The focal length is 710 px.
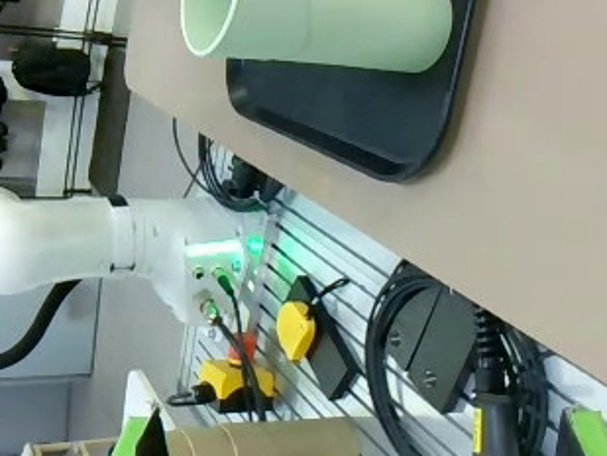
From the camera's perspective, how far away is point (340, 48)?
0.42m

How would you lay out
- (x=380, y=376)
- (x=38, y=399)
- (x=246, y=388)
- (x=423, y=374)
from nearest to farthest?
(x=423, y=374)
(x=380, y=376)
(x=246, y=388)
(x=38, y=399)

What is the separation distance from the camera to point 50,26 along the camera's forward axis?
155.05 inches

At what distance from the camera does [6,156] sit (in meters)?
4.08

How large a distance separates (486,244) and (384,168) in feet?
0.34

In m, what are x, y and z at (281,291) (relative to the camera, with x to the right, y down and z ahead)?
(-0.029, 0.083, 0.925)

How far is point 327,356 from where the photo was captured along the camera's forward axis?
81.8 cm

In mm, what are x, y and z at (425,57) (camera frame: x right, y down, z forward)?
(79, -112, 455)

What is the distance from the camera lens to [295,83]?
627 mm

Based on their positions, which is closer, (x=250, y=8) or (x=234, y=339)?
(x=250, y=8)

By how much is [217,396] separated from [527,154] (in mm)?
626

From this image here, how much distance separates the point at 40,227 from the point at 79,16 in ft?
11.54

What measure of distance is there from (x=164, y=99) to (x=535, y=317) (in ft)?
2.13

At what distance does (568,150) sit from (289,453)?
1.575 ft

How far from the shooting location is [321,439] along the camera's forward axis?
0.76 meters

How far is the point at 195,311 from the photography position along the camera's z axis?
0.99 m

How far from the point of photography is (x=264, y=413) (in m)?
0.92

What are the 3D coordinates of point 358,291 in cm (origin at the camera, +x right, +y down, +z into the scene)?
(6.1, 7.1, 78.7)

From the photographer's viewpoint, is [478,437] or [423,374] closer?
[478,437]

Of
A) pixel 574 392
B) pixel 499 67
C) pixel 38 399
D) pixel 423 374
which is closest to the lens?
pixel 499 67

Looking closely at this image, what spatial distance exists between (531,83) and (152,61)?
2.209ft

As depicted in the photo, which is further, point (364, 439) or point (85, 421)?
point (85, 421)

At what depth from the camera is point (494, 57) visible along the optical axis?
420 mm
